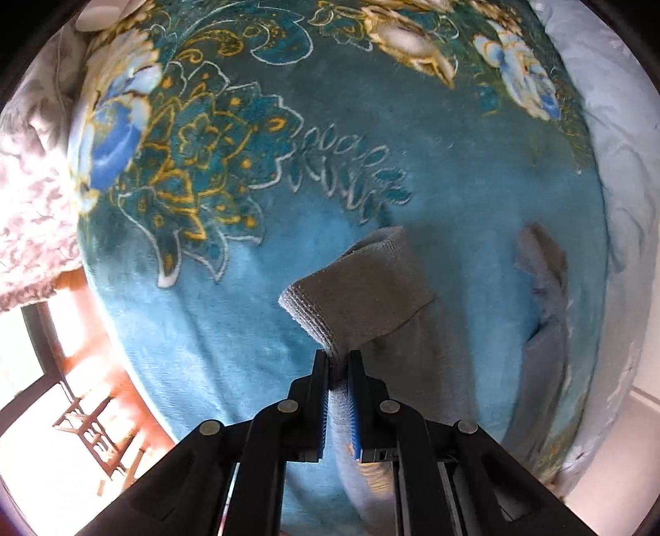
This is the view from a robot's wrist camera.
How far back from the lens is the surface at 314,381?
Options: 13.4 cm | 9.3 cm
9.3 cm
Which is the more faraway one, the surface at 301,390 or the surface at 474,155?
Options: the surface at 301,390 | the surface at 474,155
the surface at 474,155
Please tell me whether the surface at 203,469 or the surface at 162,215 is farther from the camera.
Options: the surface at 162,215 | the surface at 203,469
the surface at 162,215
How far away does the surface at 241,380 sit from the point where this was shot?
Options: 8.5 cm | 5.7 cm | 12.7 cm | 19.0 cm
19.0 cm
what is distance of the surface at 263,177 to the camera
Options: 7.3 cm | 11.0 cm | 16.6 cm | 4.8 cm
16.6 cm
